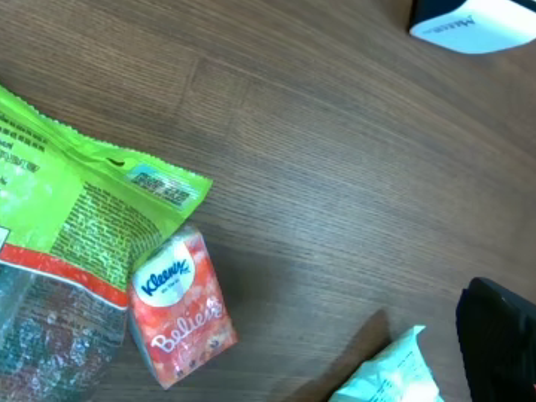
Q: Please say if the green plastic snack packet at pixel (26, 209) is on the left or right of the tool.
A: The green plastic snack packet at pixel (26, 209)? left.
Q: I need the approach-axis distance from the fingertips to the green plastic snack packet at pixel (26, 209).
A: 0.102 m or so.
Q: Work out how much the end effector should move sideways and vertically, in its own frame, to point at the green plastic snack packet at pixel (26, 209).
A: Move the gripper 0.083 m left and 0.048 m down.
